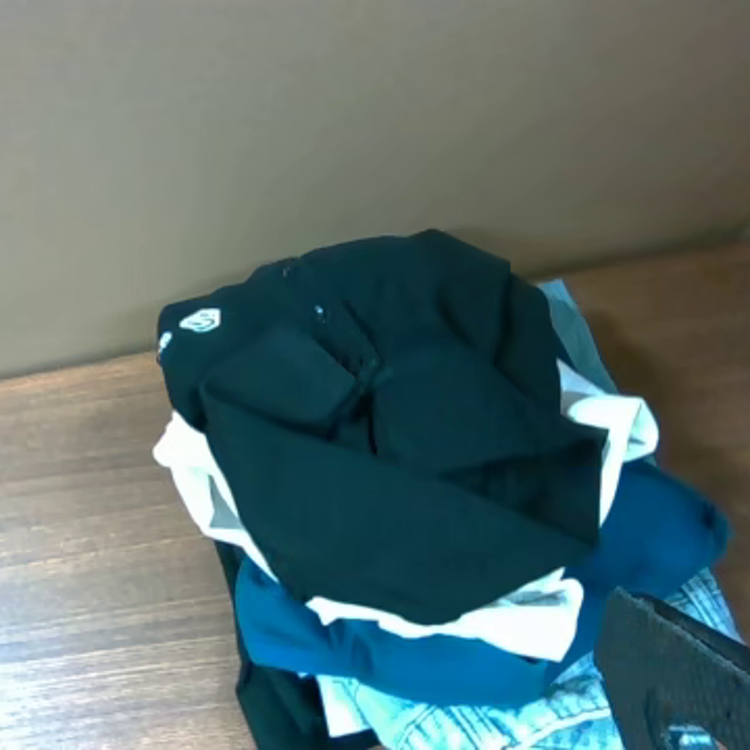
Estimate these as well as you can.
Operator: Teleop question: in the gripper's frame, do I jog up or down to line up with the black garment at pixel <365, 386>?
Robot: down
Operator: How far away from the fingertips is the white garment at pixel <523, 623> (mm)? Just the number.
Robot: 240
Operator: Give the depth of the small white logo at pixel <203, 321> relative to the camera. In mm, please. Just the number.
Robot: 371
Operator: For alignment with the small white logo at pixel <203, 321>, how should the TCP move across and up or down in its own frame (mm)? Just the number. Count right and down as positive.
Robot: (-48, 57)
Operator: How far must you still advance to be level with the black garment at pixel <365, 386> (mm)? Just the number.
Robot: 230
